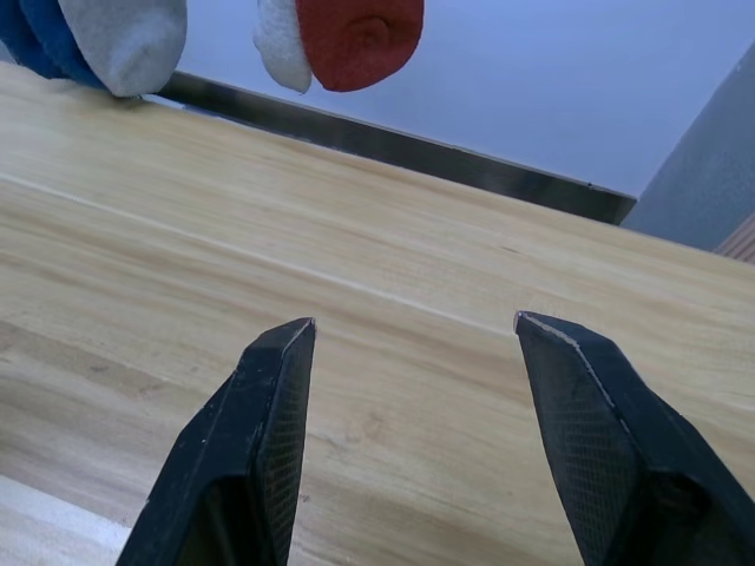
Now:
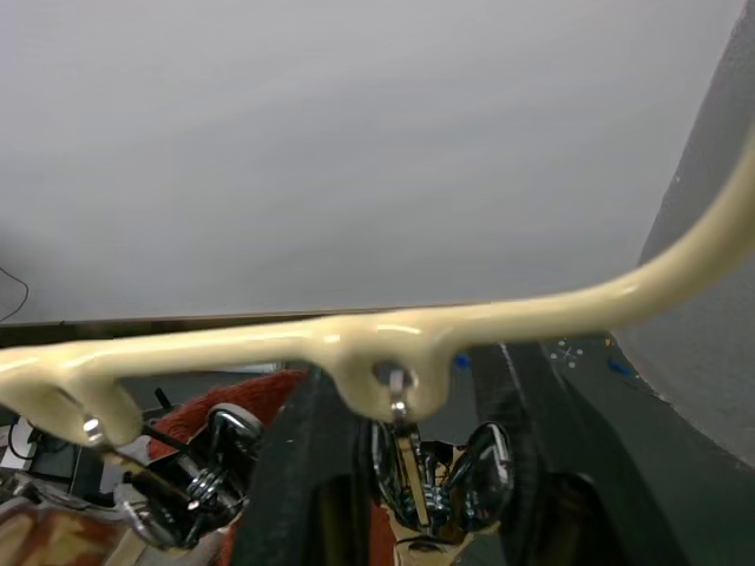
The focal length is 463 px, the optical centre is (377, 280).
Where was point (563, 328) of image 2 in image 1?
moved
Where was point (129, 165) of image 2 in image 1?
out of view
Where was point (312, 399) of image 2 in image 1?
on the gripper
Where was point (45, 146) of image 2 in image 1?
out of view
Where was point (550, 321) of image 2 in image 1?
moved
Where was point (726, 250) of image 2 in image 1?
moved
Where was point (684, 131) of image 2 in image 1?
out of view
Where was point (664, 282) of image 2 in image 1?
moved
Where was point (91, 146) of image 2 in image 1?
out of view
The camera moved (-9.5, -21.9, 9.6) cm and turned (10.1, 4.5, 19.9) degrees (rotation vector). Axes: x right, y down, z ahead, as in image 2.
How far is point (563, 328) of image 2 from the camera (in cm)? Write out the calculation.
Match in image 1: it moved, so can't triangulate
Estimated depth ~ 7.0 cm
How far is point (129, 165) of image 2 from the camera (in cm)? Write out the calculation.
Match in image 1: out of view, so can't triangulate
Estimated depth ~ 80.3 cm
